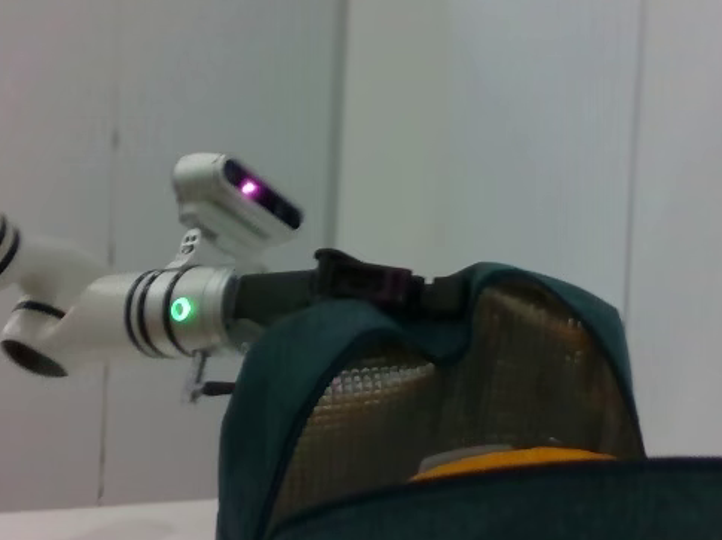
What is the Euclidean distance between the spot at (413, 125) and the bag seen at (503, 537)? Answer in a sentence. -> The vector from the spot at (413, 125) to the bag seen at (503, 537) has a length of 0.90 m.
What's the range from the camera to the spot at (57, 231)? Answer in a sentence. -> The spot at (57, 231) appears at a camera distance of 1.32 m.
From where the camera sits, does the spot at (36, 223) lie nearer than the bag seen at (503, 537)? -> no
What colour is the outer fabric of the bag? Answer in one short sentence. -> The bag's outer fabric is dark teal green.
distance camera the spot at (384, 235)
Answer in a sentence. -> The z-distance from the camera to the spot at (384, 235) is 1.23 m.
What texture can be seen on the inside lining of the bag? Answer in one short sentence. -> The lining has a fine grid of small squares.
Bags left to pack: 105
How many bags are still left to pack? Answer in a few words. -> 105 bags
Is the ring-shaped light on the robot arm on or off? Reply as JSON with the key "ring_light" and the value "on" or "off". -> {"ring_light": "on"}
